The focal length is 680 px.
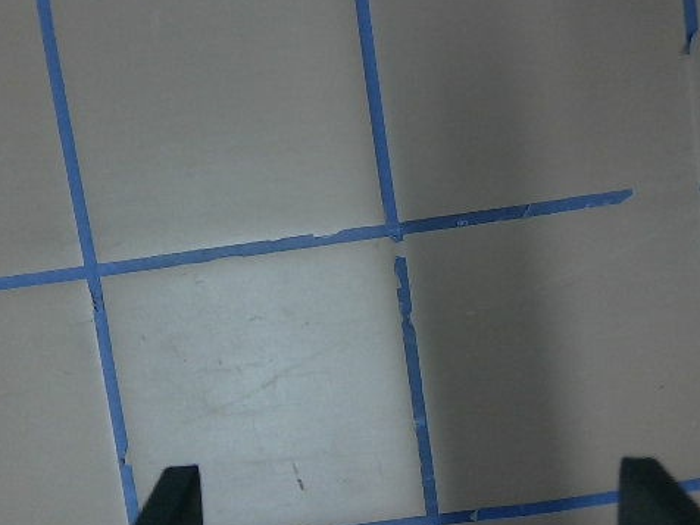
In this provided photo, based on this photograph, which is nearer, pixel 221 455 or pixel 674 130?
pixel 674 130

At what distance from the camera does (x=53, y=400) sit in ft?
1.81

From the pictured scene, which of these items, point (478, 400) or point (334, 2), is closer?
point (334, 2)

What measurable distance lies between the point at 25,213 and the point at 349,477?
1.084 ft

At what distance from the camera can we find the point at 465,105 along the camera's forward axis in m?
0.52

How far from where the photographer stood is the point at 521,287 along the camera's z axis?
0.54 metres

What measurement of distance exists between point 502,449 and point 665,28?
0.35 m

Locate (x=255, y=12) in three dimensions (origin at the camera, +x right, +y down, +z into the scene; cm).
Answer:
(-7.2, -19.0, 51.0)

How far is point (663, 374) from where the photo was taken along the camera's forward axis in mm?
543

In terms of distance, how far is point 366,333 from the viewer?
0.54 metres

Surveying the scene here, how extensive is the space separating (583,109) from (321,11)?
213mm

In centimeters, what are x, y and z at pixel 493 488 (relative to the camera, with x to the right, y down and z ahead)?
(11.5, 18.2, 55.8)

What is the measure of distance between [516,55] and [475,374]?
0.25 m

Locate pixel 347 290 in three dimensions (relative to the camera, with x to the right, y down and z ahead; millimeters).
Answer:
(-2, 22, 538)

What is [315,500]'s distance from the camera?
56.1 centimetres

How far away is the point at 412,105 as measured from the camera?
1.698 feet

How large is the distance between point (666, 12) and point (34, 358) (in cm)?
55.9

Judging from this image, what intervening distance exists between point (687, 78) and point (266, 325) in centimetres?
37.6

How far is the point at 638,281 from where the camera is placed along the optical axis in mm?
533

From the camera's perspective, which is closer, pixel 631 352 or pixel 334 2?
pixel 334 2

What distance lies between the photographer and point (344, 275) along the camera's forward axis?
1.760 feet
